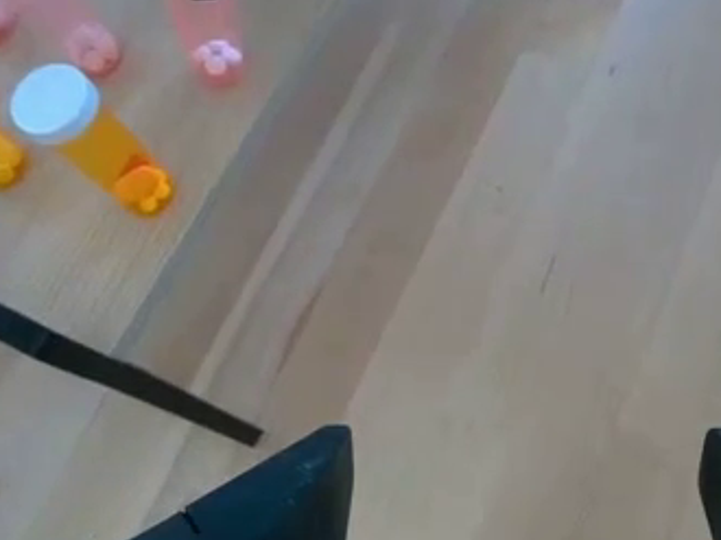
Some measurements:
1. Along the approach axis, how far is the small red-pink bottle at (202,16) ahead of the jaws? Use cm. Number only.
22.3
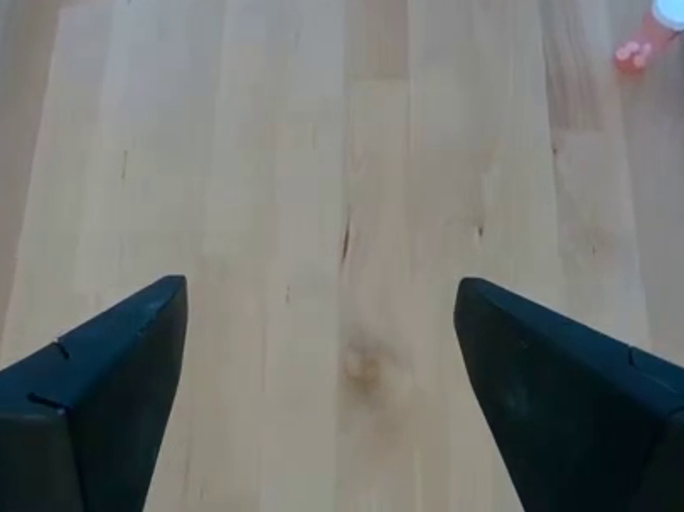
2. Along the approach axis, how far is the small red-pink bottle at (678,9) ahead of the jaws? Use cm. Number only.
24.9
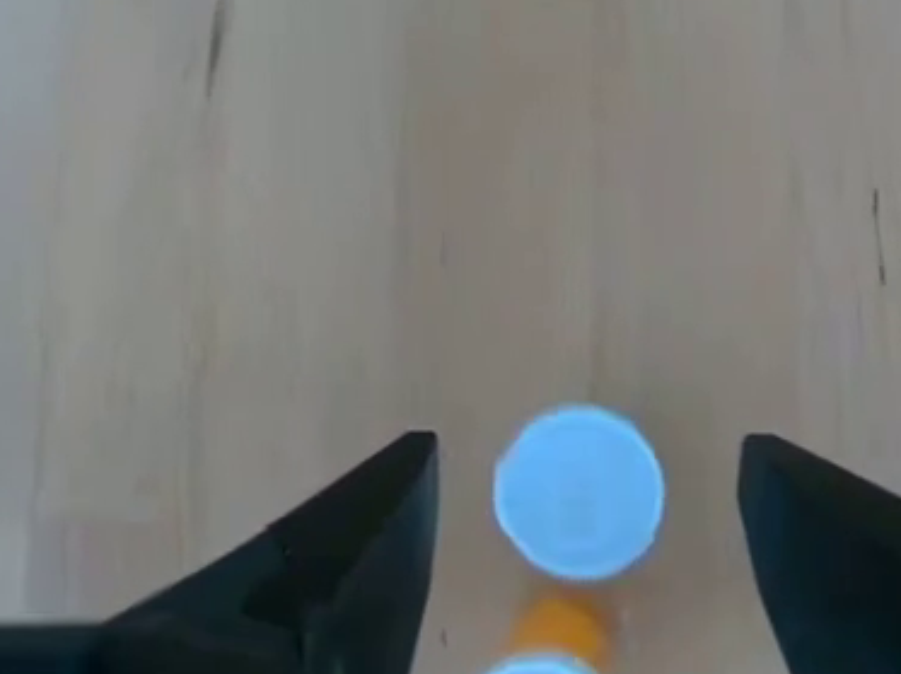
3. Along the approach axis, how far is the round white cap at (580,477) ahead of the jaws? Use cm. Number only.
0.8
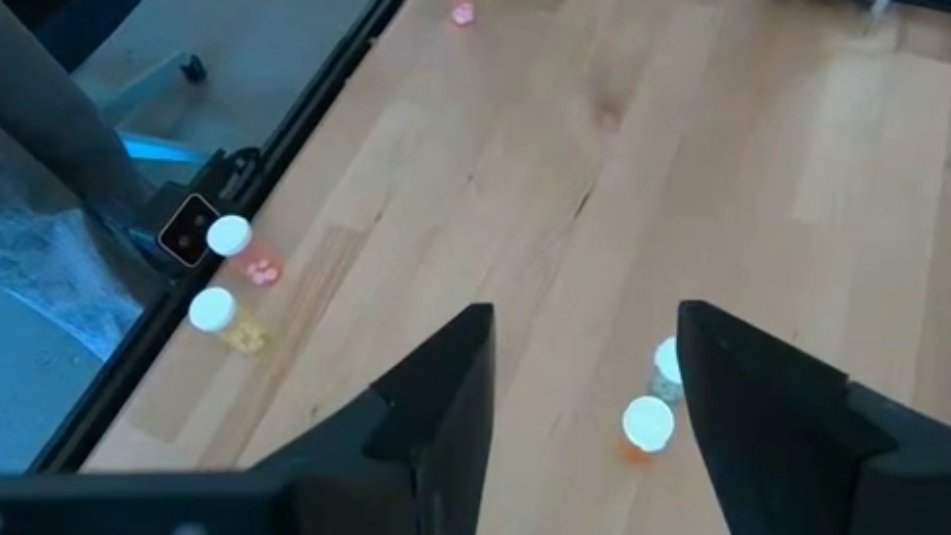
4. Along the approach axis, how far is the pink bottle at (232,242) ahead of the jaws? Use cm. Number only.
28.3
